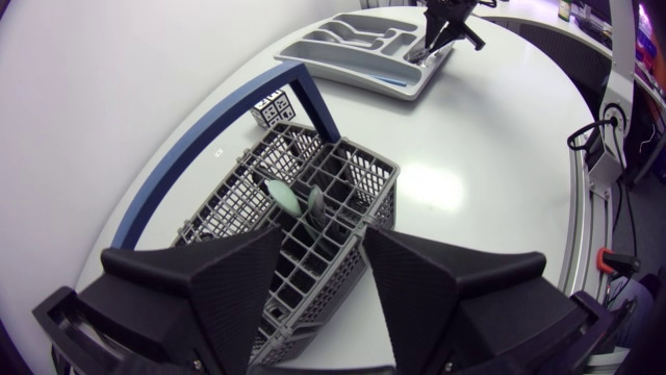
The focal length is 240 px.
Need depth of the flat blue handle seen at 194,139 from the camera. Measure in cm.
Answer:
11.1 cm.
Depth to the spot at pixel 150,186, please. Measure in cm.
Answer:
10.1 cm.
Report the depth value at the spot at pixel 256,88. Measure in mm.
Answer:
130 mm.
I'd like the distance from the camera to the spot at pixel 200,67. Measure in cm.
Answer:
59.0 cm.
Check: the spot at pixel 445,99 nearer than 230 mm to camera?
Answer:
No.
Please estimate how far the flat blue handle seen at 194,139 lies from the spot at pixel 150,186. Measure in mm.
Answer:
36 mm.
